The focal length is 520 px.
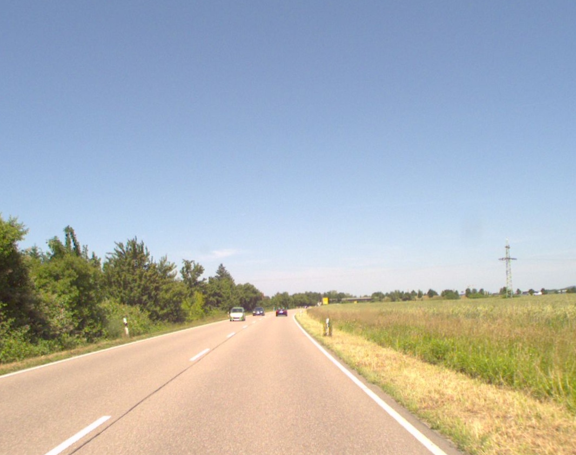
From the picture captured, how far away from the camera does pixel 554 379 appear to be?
25.4 ft

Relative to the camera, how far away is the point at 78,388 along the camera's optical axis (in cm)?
964

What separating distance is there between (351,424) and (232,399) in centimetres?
253

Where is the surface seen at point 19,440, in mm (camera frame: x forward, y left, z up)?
(5701, 3147, -2452)

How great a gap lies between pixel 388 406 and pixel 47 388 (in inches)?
258

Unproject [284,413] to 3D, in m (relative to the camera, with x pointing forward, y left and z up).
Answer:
(7.17, 0.06, -2.61)

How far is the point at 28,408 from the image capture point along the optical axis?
772 cm

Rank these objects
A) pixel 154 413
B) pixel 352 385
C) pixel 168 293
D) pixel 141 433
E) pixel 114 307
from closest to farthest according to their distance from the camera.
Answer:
pixel 141 433 < pixel 154 413 < pixel 352 385 < pixel 114 307 < pixel 168 293

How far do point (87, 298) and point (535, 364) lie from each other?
79.4 feet

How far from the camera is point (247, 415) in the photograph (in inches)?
280

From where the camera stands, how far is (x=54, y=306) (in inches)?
885

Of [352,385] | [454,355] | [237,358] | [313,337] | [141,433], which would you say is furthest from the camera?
[313,337]

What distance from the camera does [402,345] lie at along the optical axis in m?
16.9

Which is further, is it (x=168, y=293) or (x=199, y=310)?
(x=199, y=310)

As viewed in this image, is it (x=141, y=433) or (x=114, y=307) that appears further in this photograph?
(x=114, y=307)

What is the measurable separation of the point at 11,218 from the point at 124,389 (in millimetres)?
12547

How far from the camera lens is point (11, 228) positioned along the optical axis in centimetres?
1890

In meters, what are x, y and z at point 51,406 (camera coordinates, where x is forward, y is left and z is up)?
(7.77, 3.74, -2.78)

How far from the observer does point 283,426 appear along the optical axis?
6.39 meters

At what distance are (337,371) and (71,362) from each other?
8.07 metres

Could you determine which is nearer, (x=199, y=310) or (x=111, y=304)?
(x=111, y=304)

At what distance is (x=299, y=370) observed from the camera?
12.2 metres

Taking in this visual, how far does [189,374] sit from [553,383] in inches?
293
